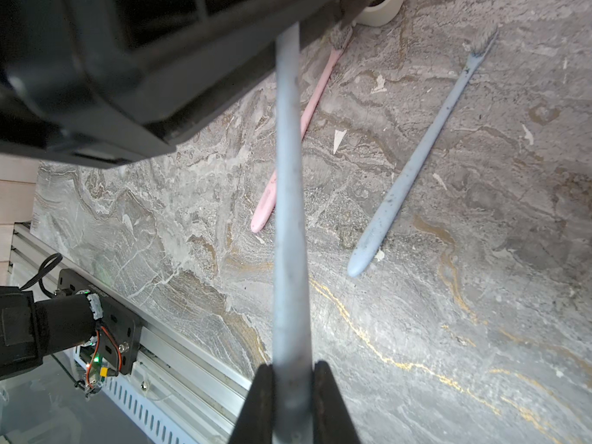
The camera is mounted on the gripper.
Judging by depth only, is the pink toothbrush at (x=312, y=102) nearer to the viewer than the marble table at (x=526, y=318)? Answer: No.
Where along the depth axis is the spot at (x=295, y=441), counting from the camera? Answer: 7.2cm.
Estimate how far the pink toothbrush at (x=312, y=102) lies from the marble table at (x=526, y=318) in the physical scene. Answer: 21.4cm.
